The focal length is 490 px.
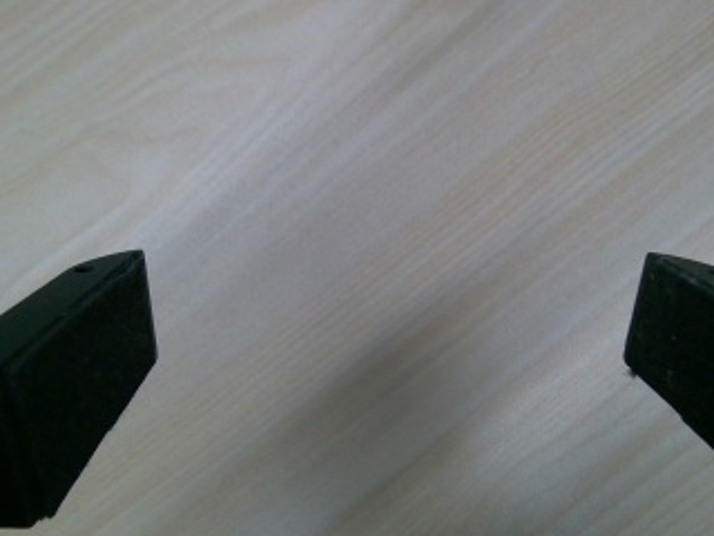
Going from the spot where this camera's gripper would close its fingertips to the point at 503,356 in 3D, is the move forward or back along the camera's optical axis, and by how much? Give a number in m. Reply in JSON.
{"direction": "forward", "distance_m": 0.038}

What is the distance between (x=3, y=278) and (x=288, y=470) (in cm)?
11.6

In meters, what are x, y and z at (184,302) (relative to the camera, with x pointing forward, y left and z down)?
(0.158, 0.056, 0.011)

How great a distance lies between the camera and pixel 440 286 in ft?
0.50

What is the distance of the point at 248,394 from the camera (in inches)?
6.01

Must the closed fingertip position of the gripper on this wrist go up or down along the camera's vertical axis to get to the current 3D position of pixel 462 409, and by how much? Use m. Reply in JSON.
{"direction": "down", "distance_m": 0.041}

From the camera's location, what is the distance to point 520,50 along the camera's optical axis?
0.16 metres

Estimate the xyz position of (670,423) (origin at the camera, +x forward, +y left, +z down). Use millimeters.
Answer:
(144, -94, 47)

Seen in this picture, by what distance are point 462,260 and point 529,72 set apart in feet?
0.22

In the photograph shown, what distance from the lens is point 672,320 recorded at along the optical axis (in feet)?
0.26

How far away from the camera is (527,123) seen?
0.16 m

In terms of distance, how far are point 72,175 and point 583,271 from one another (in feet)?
0.57

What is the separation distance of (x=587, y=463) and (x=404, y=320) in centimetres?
6.9

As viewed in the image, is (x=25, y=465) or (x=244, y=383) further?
(x=244, y=383)

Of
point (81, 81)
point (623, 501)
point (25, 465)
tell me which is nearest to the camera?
point (25, 465)

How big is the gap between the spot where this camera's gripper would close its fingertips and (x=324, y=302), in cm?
4.9

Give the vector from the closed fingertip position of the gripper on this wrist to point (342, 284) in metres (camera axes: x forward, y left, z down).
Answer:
(0.044, 0.015, 0.003)

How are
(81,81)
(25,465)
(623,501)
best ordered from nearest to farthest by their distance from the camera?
1. (25,465)
2. (623,501)
3. (81,81)

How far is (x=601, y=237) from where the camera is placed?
0.15 m

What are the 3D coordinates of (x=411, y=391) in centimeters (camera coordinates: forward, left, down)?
(15.0, -1.7, 3.8)

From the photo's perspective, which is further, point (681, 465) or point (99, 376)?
point (681, 465)

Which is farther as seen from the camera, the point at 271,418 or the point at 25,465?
the point at 271,418

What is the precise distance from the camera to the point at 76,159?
0.548 ft

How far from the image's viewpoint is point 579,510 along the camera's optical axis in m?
0.14

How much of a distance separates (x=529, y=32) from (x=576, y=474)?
143 mm

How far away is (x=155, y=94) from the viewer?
0.17m

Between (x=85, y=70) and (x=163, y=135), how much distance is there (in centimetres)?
3.9
